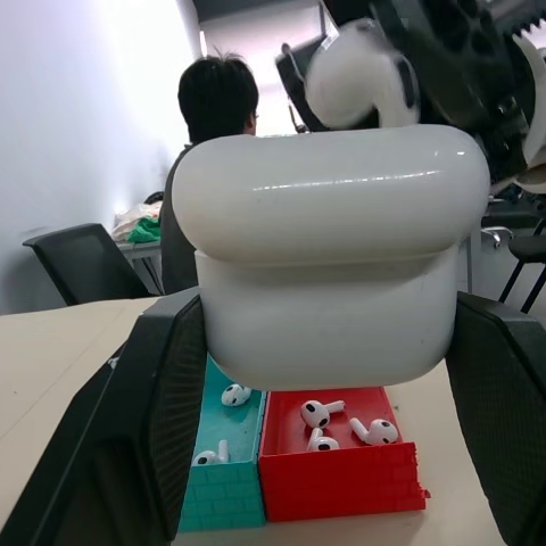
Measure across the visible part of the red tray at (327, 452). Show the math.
True size ≈ 7.4 cm
Opposite edges: (257, 458), (415, 445)
Size in the image = sqrt((415 - 257)^2 + (458 - 445)^2) = 159 px
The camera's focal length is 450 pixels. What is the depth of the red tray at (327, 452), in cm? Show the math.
Depth = focal length * true size / size in the image = 450 * 7.4 / 159 = 20.9 cm
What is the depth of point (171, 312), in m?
0.082
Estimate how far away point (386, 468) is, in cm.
20.9
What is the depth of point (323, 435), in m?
0.282
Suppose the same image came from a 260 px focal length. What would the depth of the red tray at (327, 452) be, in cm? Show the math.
Depth = focal length * true size / size in the image = 260 * 7.4 / 159 = 12.1 cm
